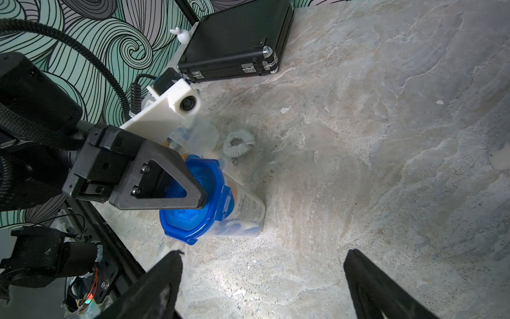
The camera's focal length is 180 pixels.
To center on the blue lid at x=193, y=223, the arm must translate left.
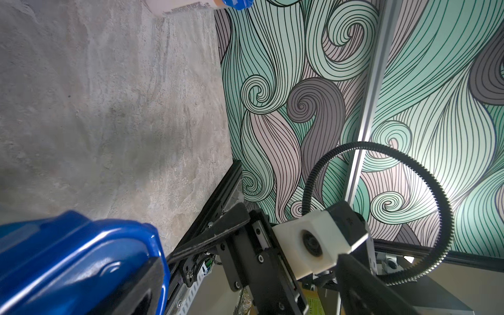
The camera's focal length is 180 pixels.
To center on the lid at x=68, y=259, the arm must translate left.
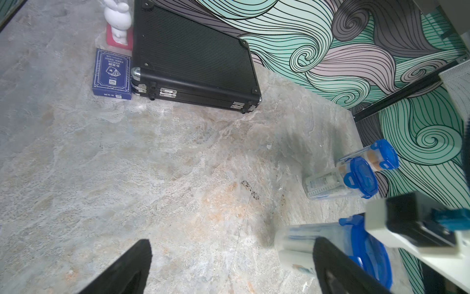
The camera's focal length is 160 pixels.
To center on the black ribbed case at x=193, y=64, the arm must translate left.
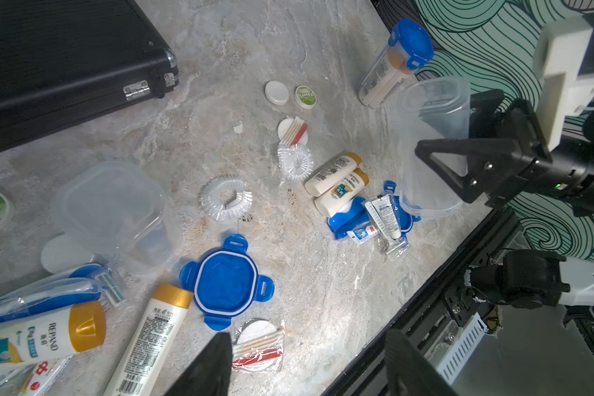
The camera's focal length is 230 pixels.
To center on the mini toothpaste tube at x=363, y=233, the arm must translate right.
